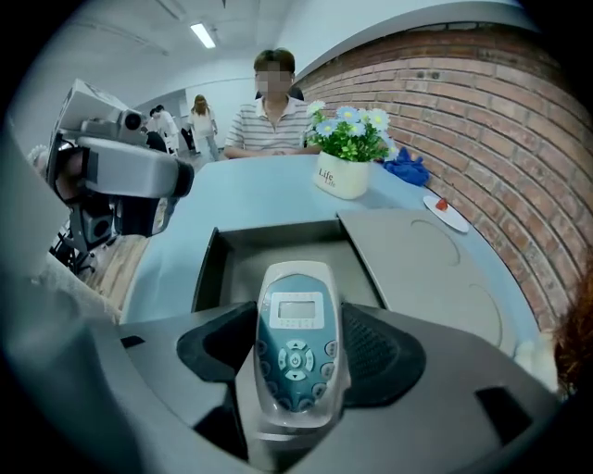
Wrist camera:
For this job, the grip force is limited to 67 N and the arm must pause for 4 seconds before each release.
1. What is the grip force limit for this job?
The grip force is limited to 67 N.
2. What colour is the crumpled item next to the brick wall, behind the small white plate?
Blue
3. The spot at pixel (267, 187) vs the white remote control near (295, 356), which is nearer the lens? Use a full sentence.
Looking at the spot at pixel (267, 187) and the white remote control near (295, 356), what sits nearer the lens is the white remote control near (295, 356).
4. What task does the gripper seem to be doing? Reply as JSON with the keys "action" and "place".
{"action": "holding a handheld device", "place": "over an open grey box on a table"}
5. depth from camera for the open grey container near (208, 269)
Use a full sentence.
Seen from the camera, the open grey container near (208, 269) lies at a depth of 0.112 m.
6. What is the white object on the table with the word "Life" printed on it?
A flower pot
